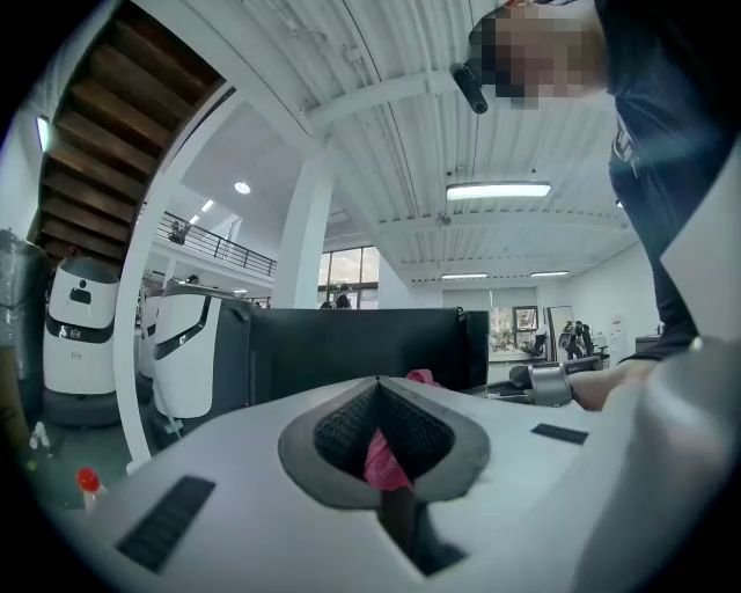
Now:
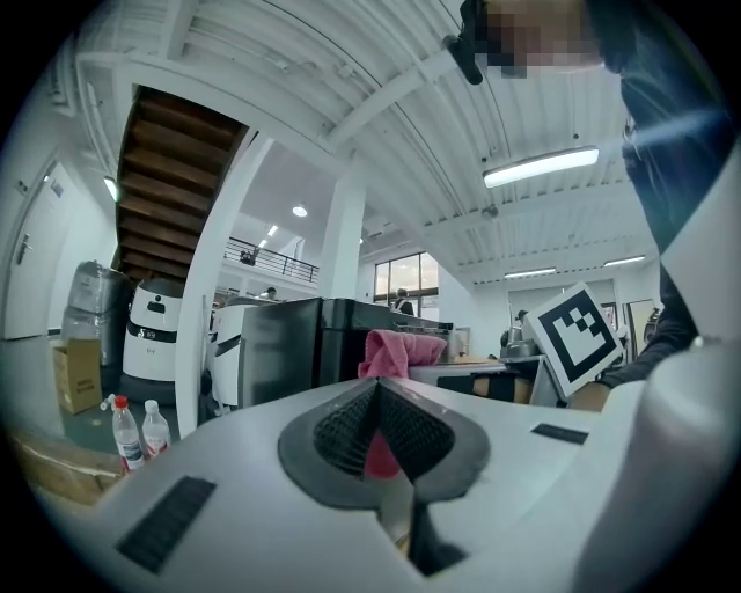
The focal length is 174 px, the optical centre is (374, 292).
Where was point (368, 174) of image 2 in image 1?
[338, 163]
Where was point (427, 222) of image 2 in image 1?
[381, 220]
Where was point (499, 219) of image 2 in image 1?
[448, 227]
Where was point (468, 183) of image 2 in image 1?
[428, 191]
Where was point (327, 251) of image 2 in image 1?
[287, 242]
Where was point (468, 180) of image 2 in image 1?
[429, 188]
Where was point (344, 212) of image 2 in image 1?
[313, 198]
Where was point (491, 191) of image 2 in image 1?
[447, 202]
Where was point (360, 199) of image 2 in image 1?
[328, 190]
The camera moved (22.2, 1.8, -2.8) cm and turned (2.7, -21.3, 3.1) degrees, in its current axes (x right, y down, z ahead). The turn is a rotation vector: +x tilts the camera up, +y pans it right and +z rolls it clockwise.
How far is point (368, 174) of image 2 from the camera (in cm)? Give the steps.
In image 1: (338, 163)
Lens distortion: too large to triangulate
Depth by eye ≈ 165.9 cm
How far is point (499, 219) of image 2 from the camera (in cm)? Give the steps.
In image 1: (448, 227)
Lens distortion: too large to triangulate
Depth by eye ≈ 200.2 cm
